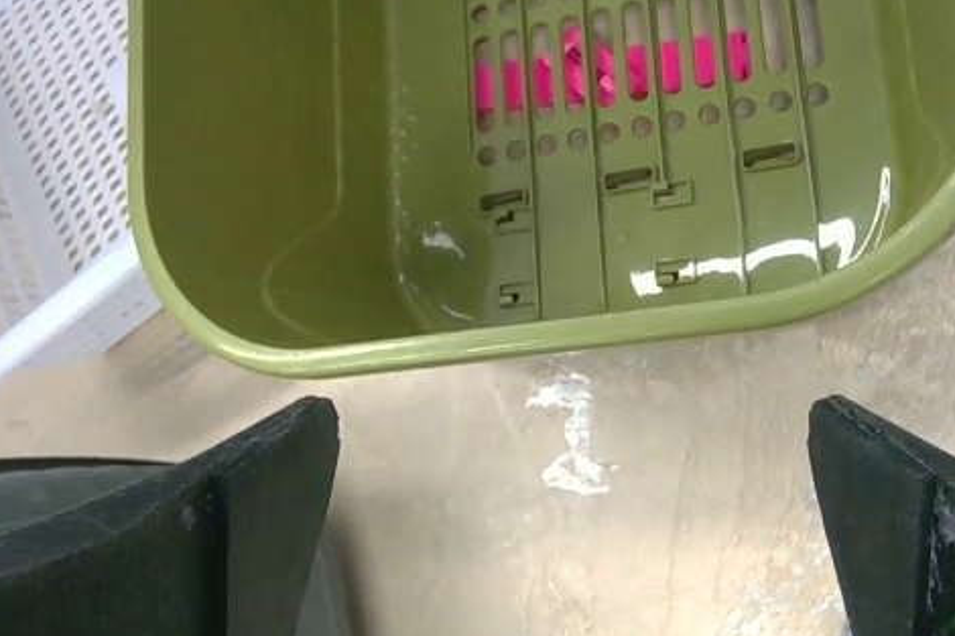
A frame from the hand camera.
Question: How far away from the fingertips is the slotted insert at <628, 33> in inches? Leave out the unit.
Answer: 11.1

